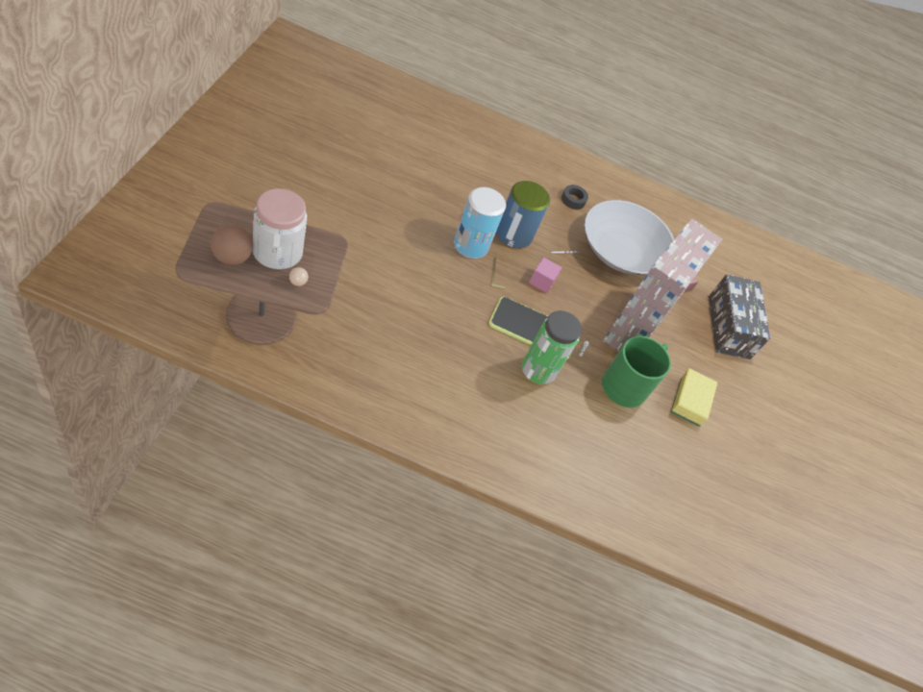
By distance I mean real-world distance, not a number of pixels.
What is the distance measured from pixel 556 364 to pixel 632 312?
169mm

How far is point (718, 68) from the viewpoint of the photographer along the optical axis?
382.3 centimetres

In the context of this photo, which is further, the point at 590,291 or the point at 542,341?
the point at 590,291

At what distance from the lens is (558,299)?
4.842 feet

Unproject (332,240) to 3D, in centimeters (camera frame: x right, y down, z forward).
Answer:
(-19.5, -15.9, 122.5)

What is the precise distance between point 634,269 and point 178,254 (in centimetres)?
82.8

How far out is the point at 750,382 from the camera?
147.3 centimetres

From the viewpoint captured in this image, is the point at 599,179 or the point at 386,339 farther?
the point at 599,179

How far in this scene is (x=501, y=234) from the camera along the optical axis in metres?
1.51

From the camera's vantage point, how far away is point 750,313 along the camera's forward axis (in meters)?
1.47

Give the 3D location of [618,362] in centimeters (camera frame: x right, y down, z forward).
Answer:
(25.8, 2.8, 133.0)

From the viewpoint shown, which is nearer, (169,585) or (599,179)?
(599,179)

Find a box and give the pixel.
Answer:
(663,284)

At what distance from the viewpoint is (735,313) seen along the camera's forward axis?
146.1 centimetres

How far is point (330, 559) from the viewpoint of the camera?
6.812 feet

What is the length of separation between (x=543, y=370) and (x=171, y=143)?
787mm

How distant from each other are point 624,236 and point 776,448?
1.623 ft

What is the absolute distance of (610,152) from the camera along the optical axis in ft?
10.76
